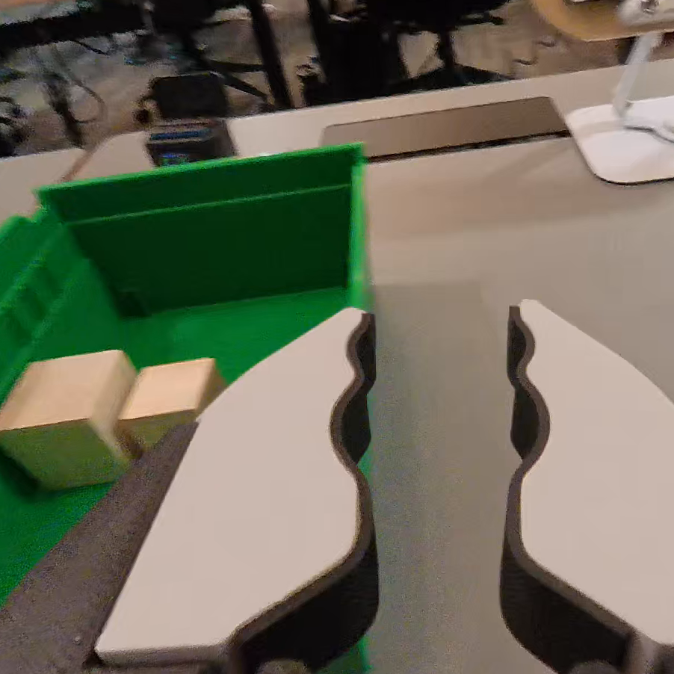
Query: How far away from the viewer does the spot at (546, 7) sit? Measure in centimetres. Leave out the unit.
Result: 40.8
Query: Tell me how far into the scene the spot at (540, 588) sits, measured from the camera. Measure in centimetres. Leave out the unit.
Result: 6.5
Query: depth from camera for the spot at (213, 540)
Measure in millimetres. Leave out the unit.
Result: 78
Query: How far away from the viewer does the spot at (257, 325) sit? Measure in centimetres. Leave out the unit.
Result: 43.6
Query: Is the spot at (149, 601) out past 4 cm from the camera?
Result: Yes.
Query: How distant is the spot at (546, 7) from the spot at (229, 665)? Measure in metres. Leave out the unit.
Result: 0.463
